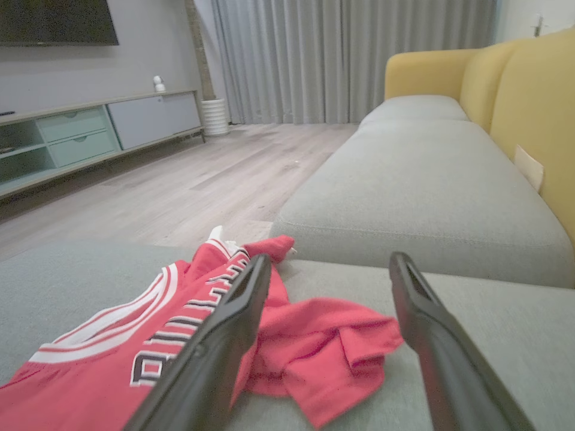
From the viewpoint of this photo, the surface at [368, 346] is 0.20 meters away.
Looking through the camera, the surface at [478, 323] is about 0.25 meters away.
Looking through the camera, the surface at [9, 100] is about 2.05 meters away.
